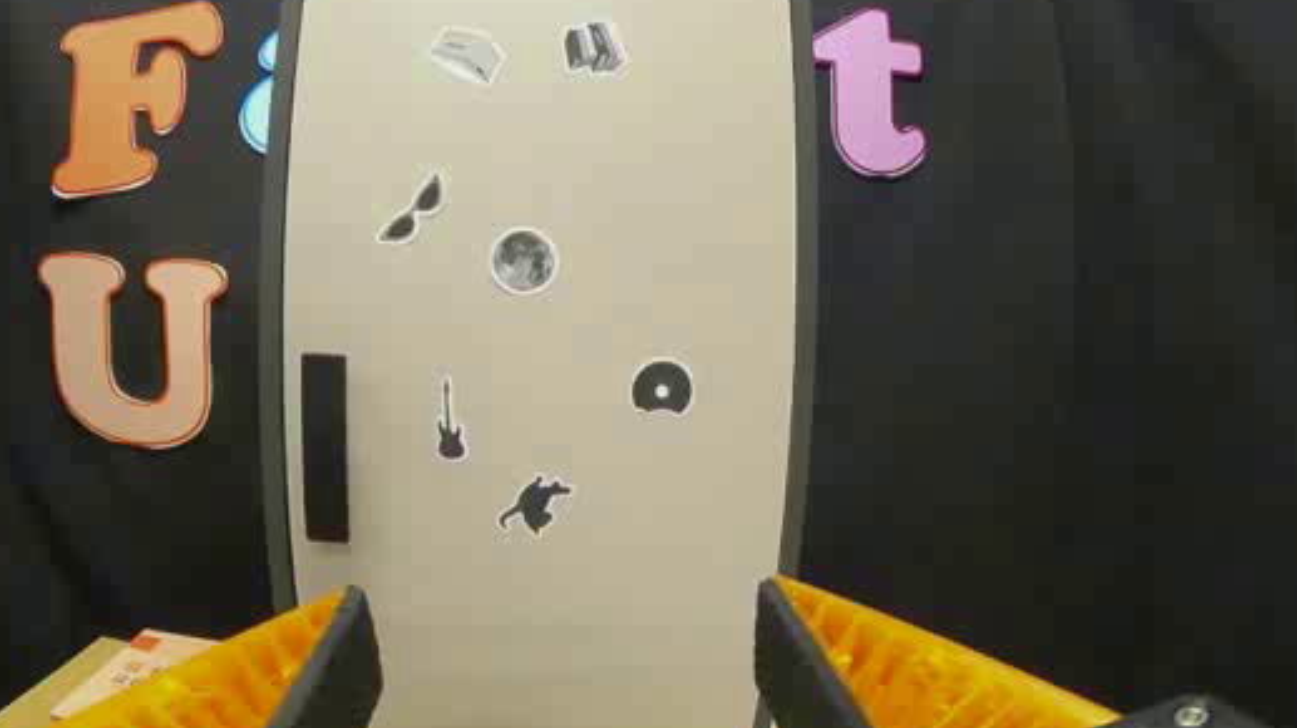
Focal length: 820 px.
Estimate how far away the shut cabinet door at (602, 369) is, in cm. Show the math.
Real size ≈ 31.1 cm
Opposite edges: (344, 369), (799, 369)
Size in pixels = 799 − 344 = 455 px
Depth = focal length × real size / size in pixels = 820 × 31.1 / 455 = 56.0 cm
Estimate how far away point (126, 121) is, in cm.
108.7
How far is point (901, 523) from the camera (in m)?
1.10
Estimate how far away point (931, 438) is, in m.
1.10
